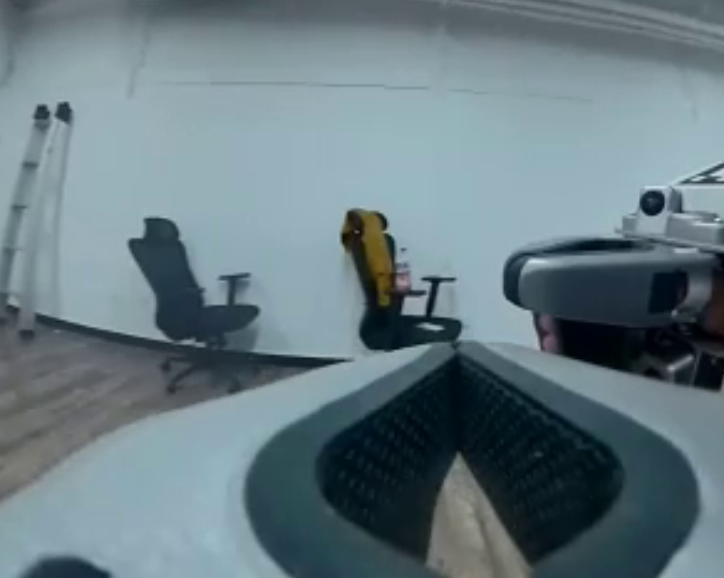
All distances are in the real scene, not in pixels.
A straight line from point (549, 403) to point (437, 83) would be 2.98 metres long.
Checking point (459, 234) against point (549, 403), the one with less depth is point (549, 403).
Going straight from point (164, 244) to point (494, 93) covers 2.77 metres.
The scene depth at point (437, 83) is 2.54 metres.
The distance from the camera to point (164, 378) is 2.79 metres.
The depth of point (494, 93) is 2.50 metres.
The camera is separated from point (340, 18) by 2.59 metres.
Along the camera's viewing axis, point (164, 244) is 2.73 metres out.
